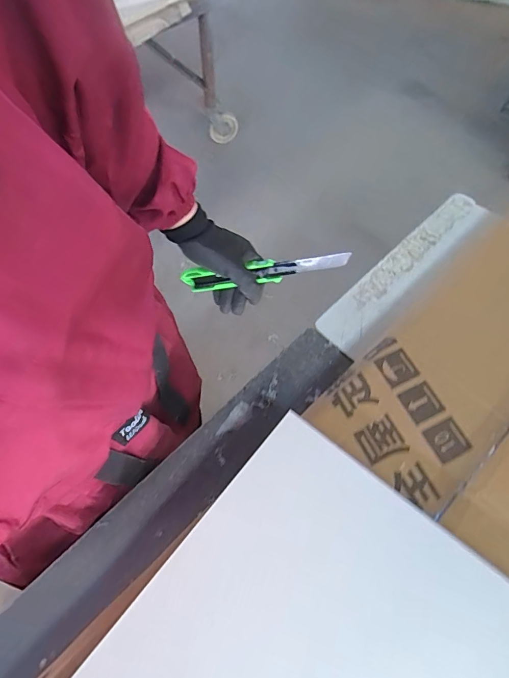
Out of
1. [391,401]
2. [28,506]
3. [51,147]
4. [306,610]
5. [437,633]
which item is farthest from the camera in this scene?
[391,401]

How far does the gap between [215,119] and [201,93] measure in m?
0.107

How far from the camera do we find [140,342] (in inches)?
9.62

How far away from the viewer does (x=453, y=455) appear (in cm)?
44.4

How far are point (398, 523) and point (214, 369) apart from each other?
0.897 meters

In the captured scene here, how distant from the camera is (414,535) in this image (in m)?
0.394

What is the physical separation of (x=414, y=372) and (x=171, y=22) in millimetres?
1369

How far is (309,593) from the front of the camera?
41.7 centimetres

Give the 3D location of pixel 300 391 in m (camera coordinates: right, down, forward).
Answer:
(0.061, 0.070, 0.541)

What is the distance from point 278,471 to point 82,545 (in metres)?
0.237

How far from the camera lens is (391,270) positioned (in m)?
0.629

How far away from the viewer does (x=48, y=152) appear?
6.26 inches

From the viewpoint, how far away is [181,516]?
47.2 centimetres

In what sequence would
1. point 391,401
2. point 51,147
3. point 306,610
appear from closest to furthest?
point 51,147
point 306,610
point 391,401

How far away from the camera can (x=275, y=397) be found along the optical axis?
0.536 m

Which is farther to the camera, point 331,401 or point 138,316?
point 331,401

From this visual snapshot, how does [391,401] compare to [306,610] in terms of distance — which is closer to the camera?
[306,610]

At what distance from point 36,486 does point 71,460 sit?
0.027 meters

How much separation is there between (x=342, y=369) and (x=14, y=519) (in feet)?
1.333

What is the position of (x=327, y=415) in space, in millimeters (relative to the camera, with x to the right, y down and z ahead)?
(84, 88, 467)

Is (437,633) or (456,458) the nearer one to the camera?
(437,633)

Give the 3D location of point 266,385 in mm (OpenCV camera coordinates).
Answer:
(17, 63, 544)

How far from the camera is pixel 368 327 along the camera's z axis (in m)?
0.582
